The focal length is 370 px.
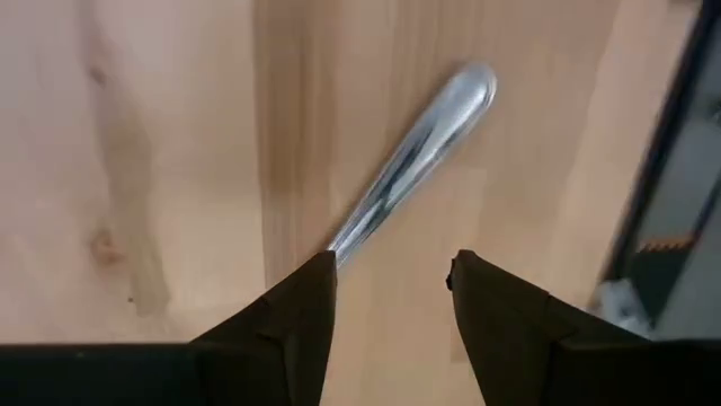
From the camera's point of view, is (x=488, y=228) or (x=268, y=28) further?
(x=488, y=228)

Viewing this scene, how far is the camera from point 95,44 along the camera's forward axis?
3.87 inches

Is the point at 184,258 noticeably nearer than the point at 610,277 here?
Yes

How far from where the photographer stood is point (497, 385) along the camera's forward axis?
7.7cm

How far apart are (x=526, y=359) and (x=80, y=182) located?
12.9cm

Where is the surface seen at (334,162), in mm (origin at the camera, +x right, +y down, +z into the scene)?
(-10, -16, 131)

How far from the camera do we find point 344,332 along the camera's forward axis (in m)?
0.162

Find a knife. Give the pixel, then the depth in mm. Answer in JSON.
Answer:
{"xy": [411, 164], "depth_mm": 139}

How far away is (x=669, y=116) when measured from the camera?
6.54 inches

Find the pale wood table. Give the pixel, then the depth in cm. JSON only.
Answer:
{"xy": [148, 134], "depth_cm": 11.1}

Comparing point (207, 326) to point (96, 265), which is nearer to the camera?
point (96, 265)

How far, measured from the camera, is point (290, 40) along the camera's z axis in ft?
0.366

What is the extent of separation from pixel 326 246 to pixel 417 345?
0.248 feet

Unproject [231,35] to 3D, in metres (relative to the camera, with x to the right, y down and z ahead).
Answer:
(-0.039, -0.050, 0.107)

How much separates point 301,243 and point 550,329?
0.096 metres

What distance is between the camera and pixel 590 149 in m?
0.161

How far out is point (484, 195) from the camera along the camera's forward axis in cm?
15.4

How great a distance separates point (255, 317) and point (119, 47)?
0.287 ft

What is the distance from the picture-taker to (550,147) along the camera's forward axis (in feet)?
0.506
